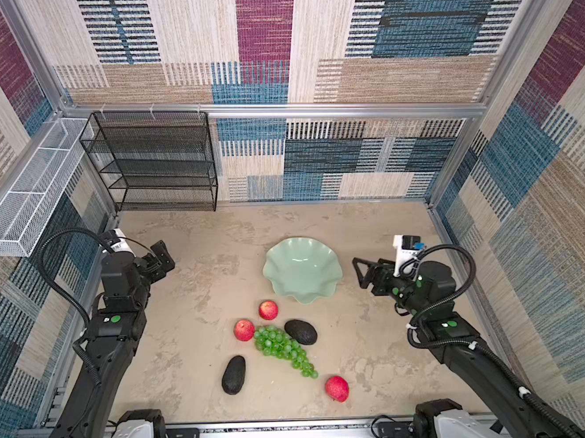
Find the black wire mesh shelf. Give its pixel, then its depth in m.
(142, 160), 1.125 m
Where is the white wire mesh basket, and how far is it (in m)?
(13, 229), 0.714 m
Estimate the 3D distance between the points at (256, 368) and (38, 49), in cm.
96.5
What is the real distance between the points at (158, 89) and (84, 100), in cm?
21.7
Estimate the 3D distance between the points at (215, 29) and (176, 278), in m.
0.691
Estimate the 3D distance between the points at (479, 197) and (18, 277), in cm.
127.2
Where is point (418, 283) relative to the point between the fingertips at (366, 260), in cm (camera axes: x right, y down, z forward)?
4.0, 3.1, -18.2
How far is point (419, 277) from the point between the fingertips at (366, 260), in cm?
19.3
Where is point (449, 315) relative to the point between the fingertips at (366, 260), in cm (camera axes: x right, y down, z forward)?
10.0, 9.2, -18.1
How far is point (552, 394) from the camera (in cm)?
77.2
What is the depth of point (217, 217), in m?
1.184
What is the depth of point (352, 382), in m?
0.838
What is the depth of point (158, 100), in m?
0.956
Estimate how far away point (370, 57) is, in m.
0.871
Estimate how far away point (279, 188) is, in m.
1.226
